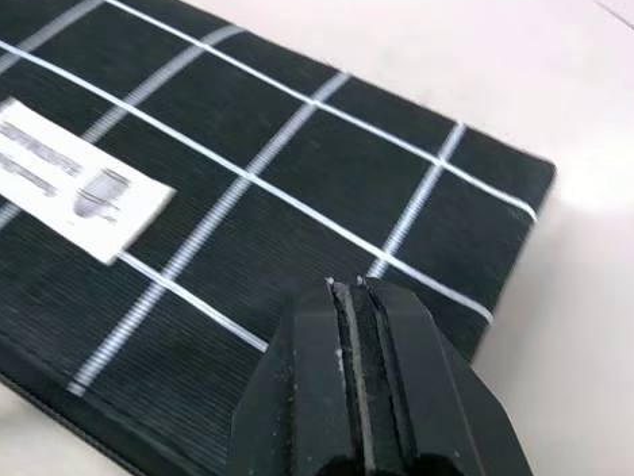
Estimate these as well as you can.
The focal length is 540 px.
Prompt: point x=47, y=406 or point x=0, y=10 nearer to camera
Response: When point x=47, y=406 and point x=0, y=10 are compared by distance to the camera, the closer is point x=47, y=406.

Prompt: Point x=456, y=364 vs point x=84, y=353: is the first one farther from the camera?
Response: no

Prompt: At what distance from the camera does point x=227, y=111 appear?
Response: In this image, the depth of point x=227, y=111 is roughly 0.163 metres.

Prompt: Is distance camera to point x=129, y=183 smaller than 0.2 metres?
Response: yes

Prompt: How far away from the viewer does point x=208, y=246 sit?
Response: As far as I can tell, point x=208, y=246 is 0.139 metres from the camera.

